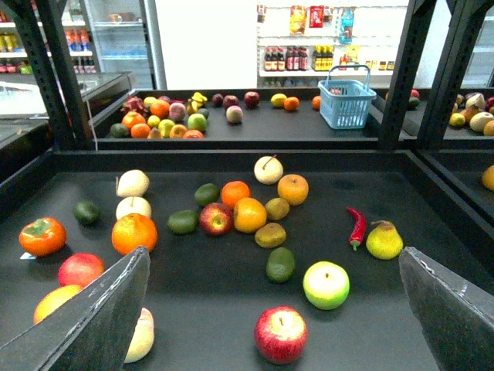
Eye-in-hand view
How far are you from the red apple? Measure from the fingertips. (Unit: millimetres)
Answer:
around 405 millimeters
